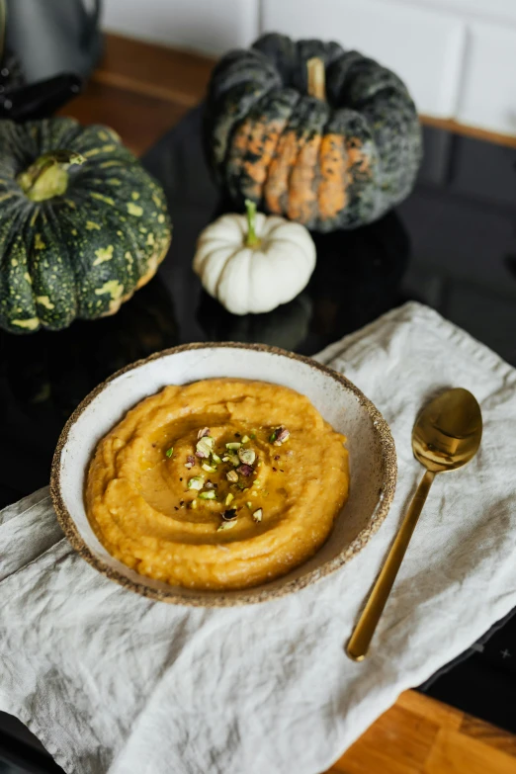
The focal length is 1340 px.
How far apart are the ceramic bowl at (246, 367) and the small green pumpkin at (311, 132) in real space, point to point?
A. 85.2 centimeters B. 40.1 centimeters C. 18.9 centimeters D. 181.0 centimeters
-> C
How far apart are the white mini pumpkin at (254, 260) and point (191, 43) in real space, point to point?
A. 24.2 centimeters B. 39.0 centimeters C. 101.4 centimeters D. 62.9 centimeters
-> B
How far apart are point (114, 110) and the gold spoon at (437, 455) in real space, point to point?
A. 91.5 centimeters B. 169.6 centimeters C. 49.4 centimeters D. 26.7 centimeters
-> C
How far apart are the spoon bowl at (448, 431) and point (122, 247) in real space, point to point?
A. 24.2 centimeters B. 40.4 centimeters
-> A
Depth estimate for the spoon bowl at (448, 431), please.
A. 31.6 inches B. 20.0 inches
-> A
